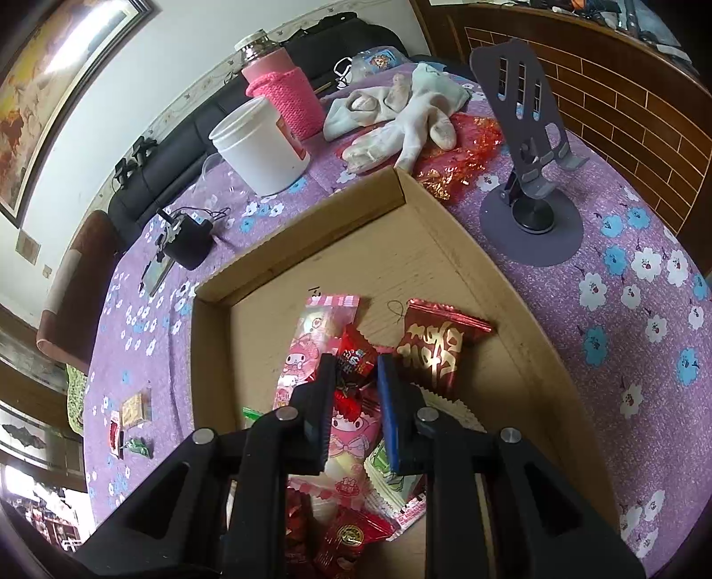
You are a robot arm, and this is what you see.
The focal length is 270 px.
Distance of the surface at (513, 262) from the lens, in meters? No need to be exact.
Approximately 0.16 m.
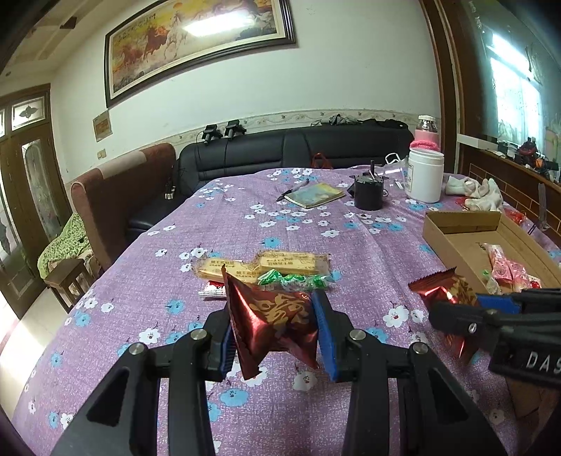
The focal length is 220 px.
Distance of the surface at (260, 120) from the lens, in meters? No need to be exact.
Approximately 1.49 m.
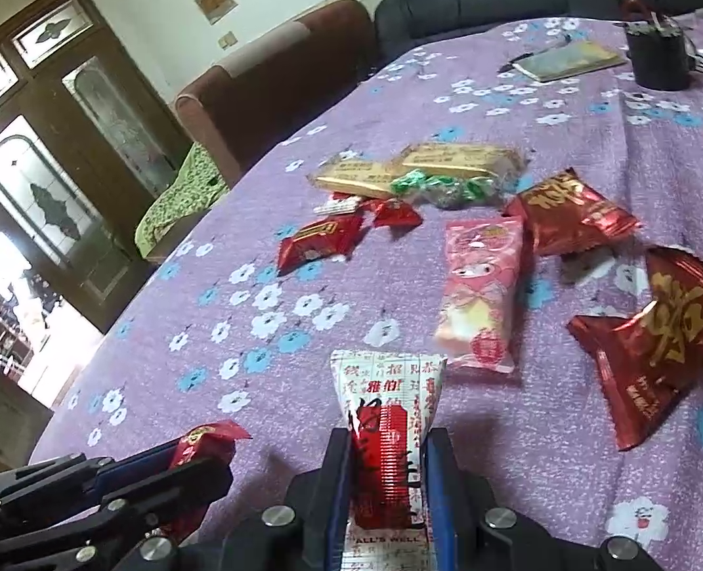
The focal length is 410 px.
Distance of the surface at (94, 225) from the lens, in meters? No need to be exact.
Approximately 2.61 m.
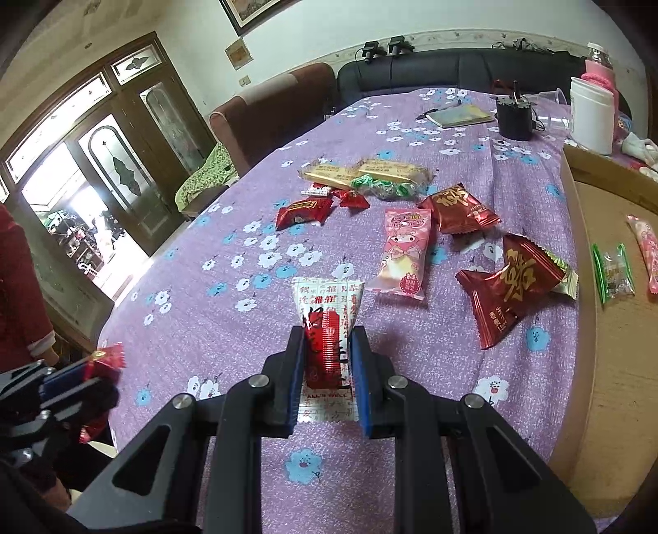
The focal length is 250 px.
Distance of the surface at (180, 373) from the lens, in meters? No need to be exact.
Approximately 0.19 m.
